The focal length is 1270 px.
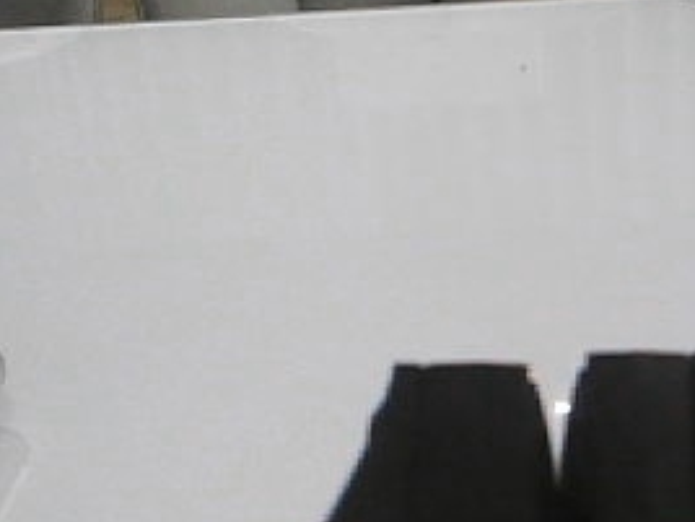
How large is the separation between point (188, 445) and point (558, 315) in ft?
0.483

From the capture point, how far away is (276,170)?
0.649 m

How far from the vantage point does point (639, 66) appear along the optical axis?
726 mm

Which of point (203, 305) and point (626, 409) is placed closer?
point (626, 409)

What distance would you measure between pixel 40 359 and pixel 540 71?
13.56 inches

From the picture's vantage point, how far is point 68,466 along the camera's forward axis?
1.504 ft

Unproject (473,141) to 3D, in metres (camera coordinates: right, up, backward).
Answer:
(0.064, 0.061, -0.656)

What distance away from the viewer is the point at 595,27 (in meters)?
0.791

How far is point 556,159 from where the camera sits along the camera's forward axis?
2.055 ft

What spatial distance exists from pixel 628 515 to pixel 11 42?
2.721 ft

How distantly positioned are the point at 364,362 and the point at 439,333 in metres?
0.032

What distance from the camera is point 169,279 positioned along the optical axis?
564 millimetres

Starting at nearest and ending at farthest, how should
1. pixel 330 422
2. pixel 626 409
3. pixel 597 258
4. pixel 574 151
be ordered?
pixel 626 409 < pixel 330 422 < pixel 597 258 < pixel 574 151

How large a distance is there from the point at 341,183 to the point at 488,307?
142 millimetres

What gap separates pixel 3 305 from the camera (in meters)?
0.560

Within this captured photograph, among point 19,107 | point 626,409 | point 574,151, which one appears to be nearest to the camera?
point 626,409

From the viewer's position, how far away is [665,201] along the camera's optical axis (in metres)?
0.576

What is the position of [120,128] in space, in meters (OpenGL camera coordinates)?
(-0.123, 0.073, -0.723)

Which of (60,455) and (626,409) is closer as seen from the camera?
(626,409)

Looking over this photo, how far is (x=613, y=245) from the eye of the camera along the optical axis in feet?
1.789

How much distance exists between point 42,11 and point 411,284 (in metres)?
0.652

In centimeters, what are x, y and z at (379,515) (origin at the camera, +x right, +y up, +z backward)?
(0.2, -1.8, -9.3)

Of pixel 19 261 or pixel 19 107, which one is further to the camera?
pixel 19 107
